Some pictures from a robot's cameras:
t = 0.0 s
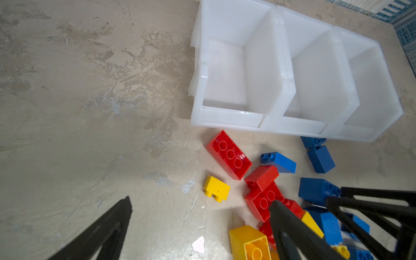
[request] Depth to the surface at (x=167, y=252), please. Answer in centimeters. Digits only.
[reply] 18
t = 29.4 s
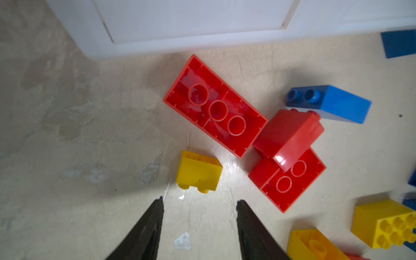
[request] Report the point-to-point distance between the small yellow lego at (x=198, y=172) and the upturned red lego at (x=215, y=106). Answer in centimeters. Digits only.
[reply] 5
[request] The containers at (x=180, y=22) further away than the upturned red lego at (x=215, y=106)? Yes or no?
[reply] no
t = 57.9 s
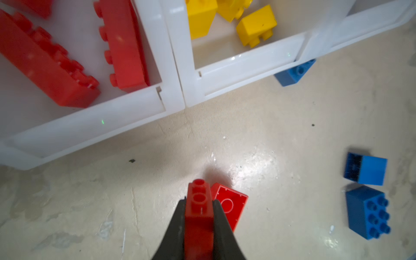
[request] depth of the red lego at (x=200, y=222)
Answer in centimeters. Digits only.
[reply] 8
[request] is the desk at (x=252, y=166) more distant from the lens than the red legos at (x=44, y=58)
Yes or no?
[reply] yes
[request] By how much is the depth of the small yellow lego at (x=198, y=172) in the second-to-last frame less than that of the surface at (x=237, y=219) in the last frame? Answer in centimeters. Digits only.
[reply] 3
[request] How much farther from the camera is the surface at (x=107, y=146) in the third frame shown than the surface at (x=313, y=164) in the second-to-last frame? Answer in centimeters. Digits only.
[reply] 2
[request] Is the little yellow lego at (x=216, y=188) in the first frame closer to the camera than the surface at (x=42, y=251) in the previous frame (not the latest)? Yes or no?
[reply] no
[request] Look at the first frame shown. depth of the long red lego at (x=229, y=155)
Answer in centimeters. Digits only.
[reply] 22
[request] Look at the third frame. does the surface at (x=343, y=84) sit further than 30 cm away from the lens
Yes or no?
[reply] no
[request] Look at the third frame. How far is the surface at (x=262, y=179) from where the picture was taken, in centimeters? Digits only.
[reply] 16
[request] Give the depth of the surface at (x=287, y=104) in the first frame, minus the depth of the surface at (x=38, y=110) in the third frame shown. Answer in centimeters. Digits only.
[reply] 8
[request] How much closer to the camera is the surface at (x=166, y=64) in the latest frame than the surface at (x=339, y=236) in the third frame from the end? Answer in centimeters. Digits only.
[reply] 13
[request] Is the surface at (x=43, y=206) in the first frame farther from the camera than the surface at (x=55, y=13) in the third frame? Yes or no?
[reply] yes
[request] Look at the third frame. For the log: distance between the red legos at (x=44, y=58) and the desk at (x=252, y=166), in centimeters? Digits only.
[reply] 19
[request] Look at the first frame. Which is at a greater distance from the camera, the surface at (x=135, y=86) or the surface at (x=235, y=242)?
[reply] surface at (x=135, y=86)
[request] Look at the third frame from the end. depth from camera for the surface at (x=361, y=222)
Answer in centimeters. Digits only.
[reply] 25
